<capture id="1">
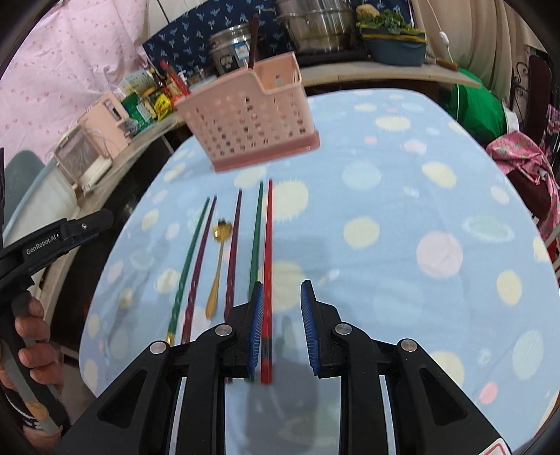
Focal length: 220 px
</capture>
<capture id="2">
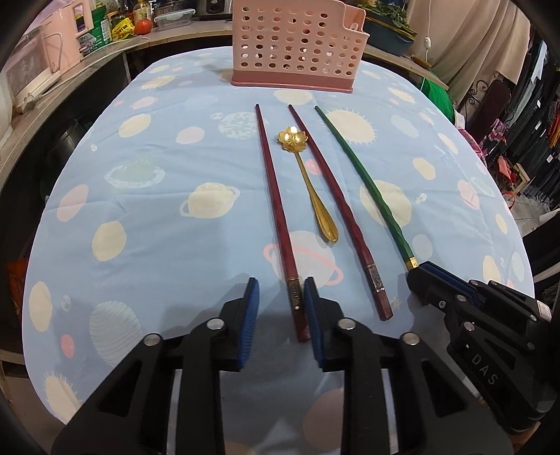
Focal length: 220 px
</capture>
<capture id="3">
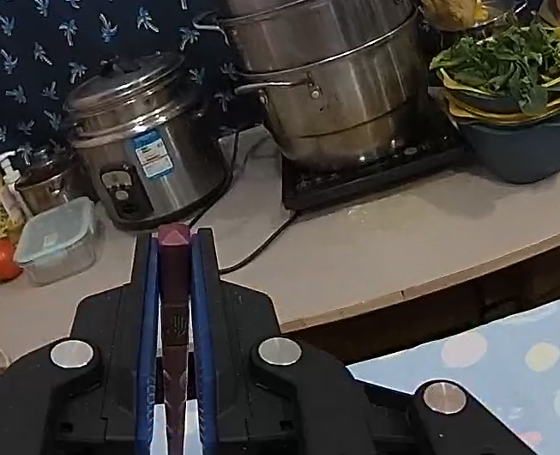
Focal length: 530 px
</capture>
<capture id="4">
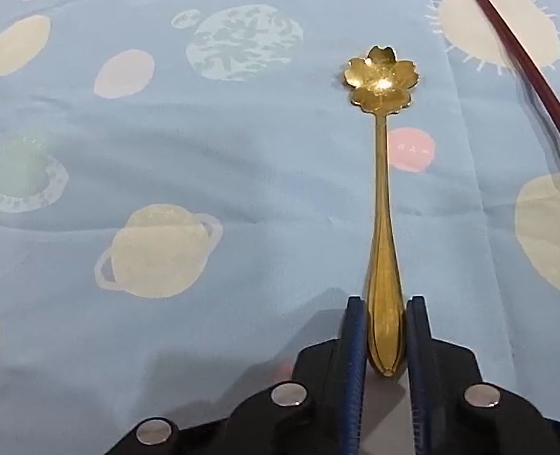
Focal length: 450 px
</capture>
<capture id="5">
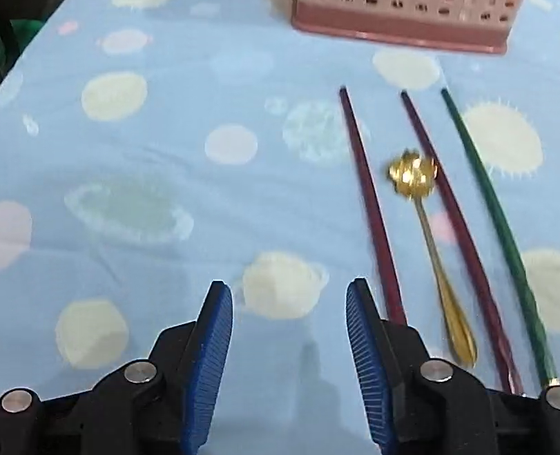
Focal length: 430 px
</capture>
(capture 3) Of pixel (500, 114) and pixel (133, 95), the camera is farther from pixel (133, 95).
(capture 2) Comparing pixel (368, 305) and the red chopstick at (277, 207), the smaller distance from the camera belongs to pixel (368, 305).
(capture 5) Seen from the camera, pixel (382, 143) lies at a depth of 23.9 centimetres.
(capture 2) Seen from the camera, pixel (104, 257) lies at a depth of 11.9 centimetres.
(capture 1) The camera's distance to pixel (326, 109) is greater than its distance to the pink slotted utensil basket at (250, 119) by 12.0 centimetres.
